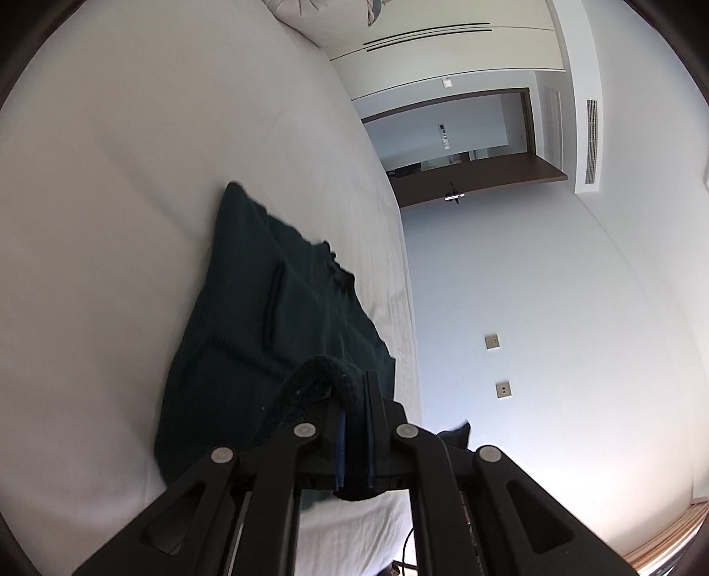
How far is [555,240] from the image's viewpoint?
66.66 inches

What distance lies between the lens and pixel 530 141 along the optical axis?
2129mm

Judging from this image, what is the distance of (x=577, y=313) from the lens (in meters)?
1.369

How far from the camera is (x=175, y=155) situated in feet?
0.584

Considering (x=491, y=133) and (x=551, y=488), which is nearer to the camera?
(x=551, y=488)

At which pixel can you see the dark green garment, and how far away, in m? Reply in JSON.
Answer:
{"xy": [275, 336], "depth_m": 0.253}

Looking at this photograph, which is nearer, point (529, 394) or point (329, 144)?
point (329, 144)

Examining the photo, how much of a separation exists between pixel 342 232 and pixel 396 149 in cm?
333.1

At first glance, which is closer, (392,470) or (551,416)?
(392,470)

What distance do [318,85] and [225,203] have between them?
2.412 ft

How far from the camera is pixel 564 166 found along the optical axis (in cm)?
187.9

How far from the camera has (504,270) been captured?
176.3 centimetres

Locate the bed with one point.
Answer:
(111,199)

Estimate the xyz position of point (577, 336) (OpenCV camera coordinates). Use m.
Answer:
(1.429, 0.208, 1.302)

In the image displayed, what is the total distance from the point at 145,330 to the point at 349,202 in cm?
59.0

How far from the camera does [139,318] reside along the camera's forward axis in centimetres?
13.9

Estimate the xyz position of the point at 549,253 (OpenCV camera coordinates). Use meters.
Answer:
(1.496, -0.395, 1.666)

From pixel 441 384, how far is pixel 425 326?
16.74 inches

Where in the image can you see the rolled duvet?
[319, 13]

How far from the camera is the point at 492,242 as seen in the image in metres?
1.918
